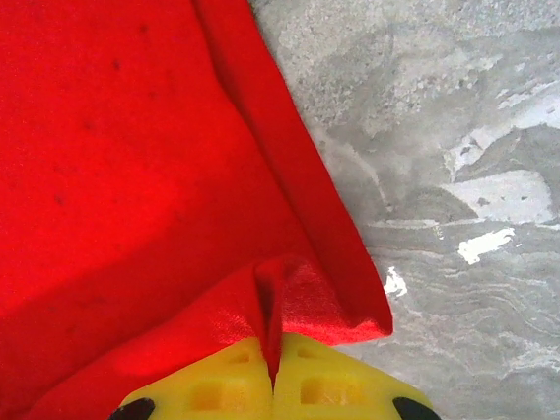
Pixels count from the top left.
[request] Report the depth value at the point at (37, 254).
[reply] Approx. 182mm
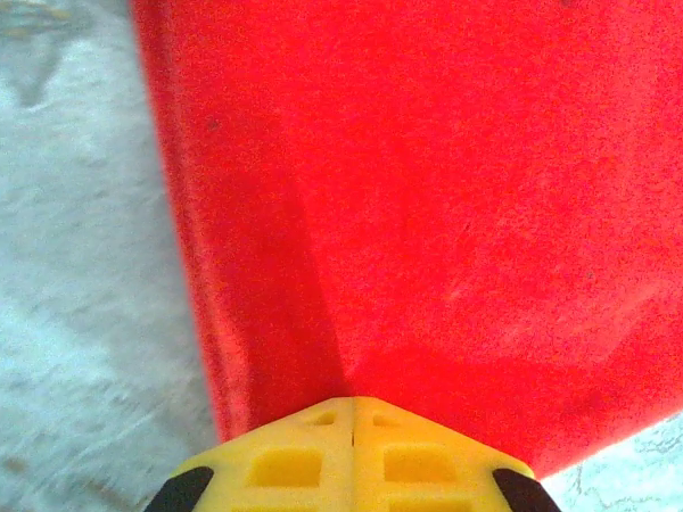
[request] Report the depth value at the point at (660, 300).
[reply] Approx. 126mm
